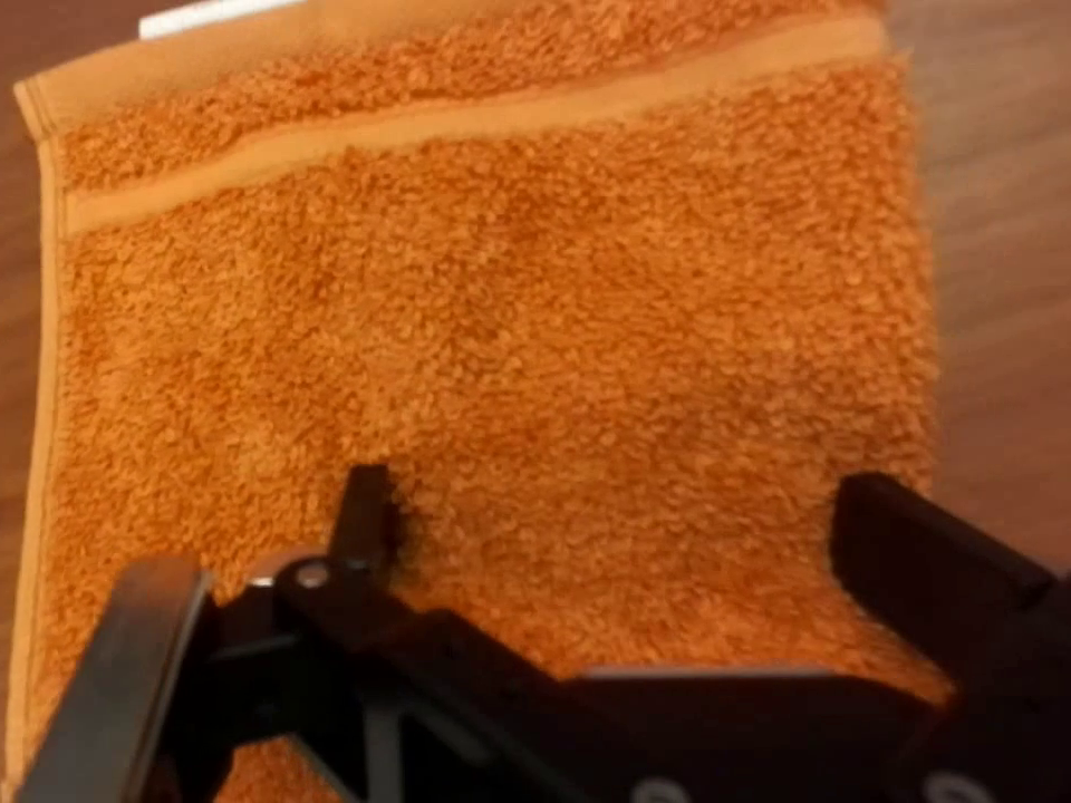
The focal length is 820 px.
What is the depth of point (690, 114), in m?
0.178
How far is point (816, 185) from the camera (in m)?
0.172
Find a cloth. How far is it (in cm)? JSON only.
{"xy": [491, 243], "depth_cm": 17.7}
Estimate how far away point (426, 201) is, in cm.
18.0
